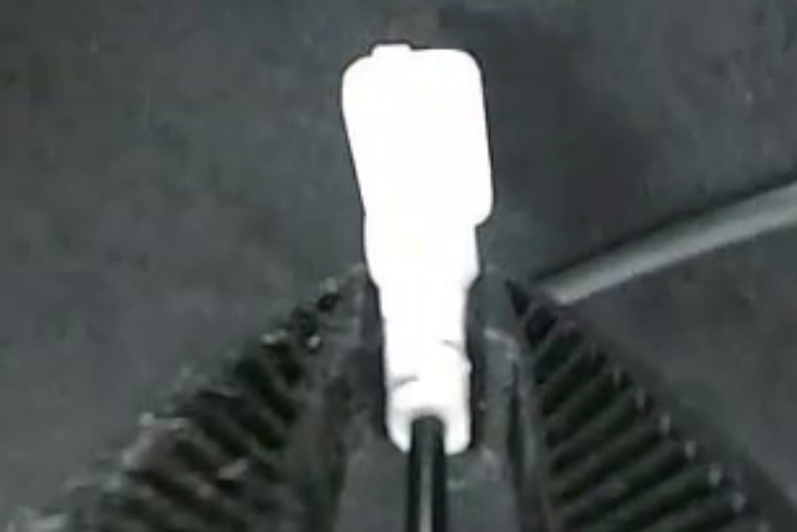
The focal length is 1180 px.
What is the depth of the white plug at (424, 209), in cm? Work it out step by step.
True size ~ 4.2 cm
Endpoints: (406, 44), (450, 436)
Size in pixels = sqrt((450 - 406)**2 + (436 - 44)**2) = 394 px
Depth = focal length * true size / size in pixels = 1180 * 4.2 / 394 = 12.6 cm
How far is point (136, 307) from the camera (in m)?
0.165
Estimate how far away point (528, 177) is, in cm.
15.0
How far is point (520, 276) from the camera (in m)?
0.158
